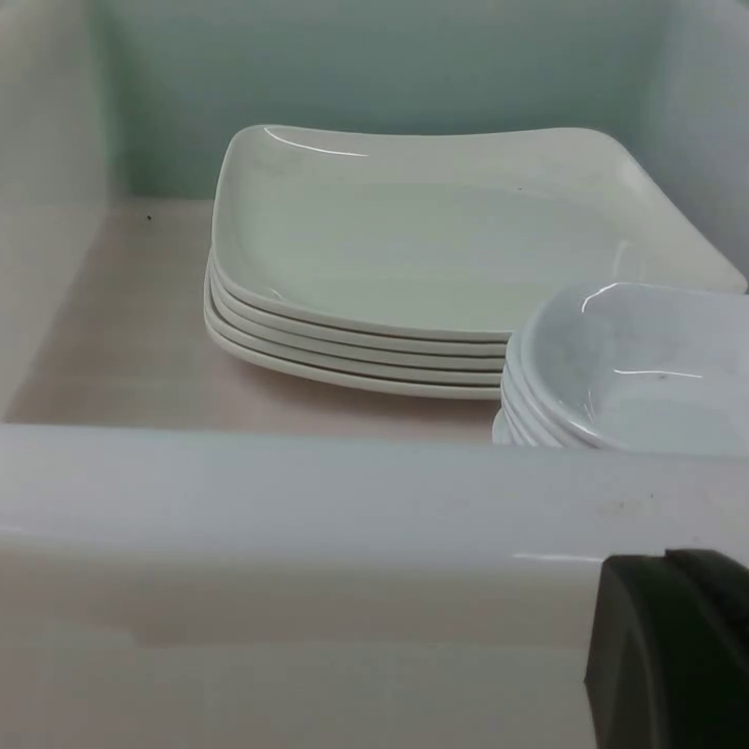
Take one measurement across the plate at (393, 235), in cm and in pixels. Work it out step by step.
Physical span ≈ 23.6 cm
Edge pixels: (212, 232), (703, 237)
Apparent span = √((703 − 212)² + (237 − 232)²) = 491 px
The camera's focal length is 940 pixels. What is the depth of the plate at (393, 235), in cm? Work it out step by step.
Depth = focal length × physical span ÷ apparent span = 940 × 23.6 ÷ 491 = 45.2 cm
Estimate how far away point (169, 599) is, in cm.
13.6
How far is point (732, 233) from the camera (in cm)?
46.6
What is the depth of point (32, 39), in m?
0.432
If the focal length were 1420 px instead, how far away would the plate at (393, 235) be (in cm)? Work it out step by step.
Depth = focal length × physical span ÷ apparent span = 1420 × 23.6 ÷ 491 = 68.3 cm
